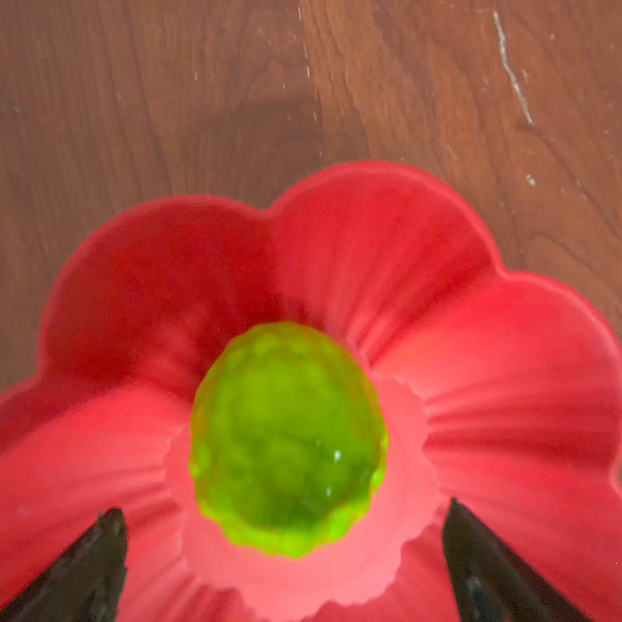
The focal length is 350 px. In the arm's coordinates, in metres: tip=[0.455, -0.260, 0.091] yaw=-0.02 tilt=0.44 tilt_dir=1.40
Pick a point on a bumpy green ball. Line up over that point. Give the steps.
Bumpy green ball: pixel (288, 441)
Where the gripper would land: (283, 507)
Error right in the picture ≈ 0.002 m
Error up in the picture ≈ 0.018 m
Picture right, in the arm's axes = (cos(yaw), sin(yaw)) = (cos(-0.02), sin(-0.02)) = (1.000, -0.020)
Picture up, in the arm's axes = (-sin(yaw), cos(yaw)) = (0.020, 1.000)
Move = error right * picture right + error up * picture up = 0.002 * (1.000, -0.020) + 0.018 * (0.020, 1.000) = (0.002, 0.018) m
Goal = tip + move = (0.455, -0.260) + (0.002, 0.018) = (0.457, -0.242) m
Distance to move = sqrt(0.002^2 + 0.018^2) = 0.018 m
Lined up before moving (within 0.02 m)? 0.018 < 0.02, so yes
